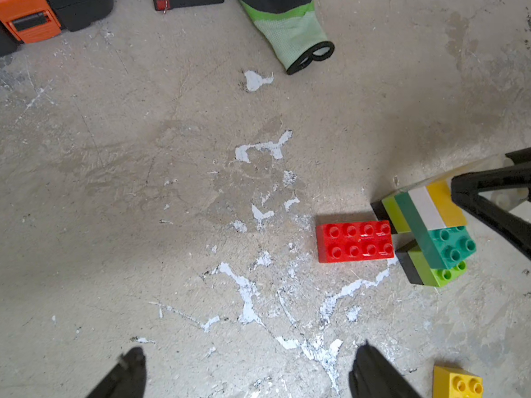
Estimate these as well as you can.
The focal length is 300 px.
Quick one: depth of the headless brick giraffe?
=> About 8.7 inches
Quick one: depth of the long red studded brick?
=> About 10.4 inches
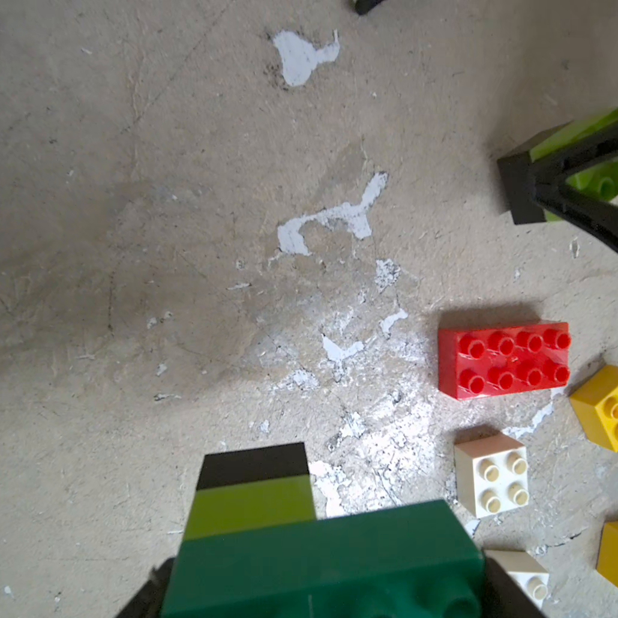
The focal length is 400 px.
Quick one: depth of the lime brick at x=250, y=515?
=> About 3.8 inches
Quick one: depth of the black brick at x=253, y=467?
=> About 4.7 inches
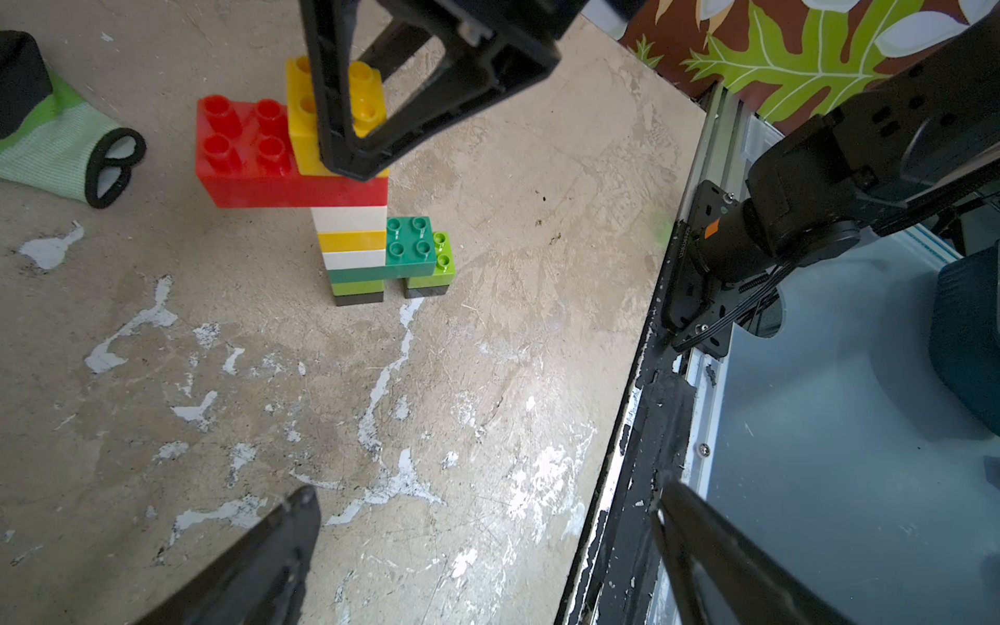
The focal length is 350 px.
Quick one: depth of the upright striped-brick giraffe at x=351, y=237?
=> About 6.7 inches
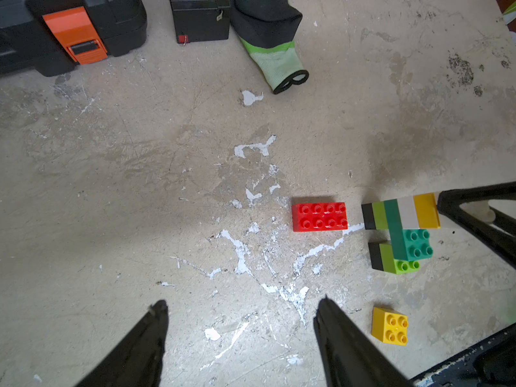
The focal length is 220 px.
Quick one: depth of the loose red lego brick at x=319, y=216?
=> About 10.3 inches
